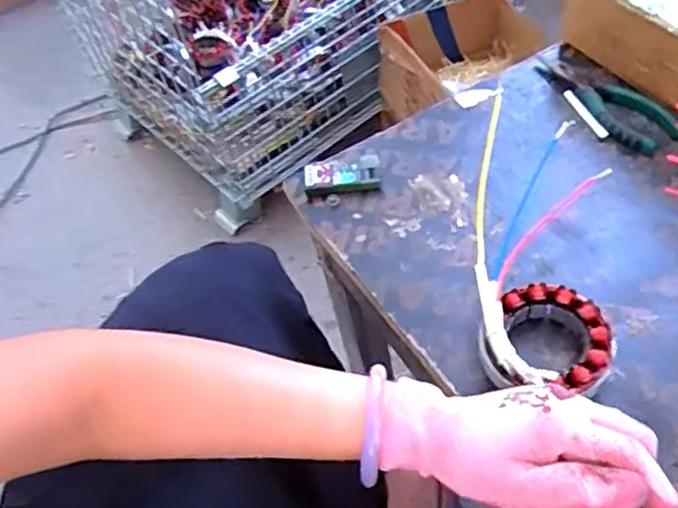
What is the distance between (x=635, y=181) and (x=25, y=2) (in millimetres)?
2132

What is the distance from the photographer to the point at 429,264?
1.737ft

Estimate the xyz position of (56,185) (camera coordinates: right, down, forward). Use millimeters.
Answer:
(-666, -163, 1589)

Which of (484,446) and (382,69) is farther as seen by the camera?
(382,69)

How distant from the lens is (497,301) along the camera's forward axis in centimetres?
45.2

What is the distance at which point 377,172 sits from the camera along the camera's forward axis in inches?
23.24

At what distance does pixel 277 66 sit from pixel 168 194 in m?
0.469

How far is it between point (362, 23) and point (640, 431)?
1.037m

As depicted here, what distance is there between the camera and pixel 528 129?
617mm

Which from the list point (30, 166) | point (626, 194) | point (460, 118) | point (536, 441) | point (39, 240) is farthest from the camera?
point (30, 166)

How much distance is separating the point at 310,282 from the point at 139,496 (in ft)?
2.581

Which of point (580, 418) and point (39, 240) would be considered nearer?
point (580, 418)

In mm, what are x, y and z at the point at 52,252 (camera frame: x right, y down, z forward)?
(-611, -3, 1437)

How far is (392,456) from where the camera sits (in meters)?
0.370

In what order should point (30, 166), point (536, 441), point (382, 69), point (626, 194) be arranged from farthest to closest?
point (30, 166) → point (382, 69) → point (626, 194) → point (536, 441)

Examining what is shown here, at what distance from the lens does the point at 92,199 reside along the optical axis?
60.45 inches

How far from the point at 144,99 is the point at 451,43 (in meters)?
0.672

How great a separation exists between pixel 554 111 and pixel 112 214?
112.3 cm

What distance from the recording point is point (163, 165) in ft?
5.135

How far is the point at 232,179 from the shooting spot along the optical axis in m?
1.265

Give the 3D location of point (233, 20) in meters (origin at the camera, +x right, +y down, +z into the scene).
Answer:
(-0.231, -0.513, 1.463)

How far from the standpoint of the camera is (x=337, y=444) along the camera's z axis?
14.98 inches

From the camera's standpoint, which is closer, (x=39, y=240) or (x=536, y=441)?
(x=536, y=441)
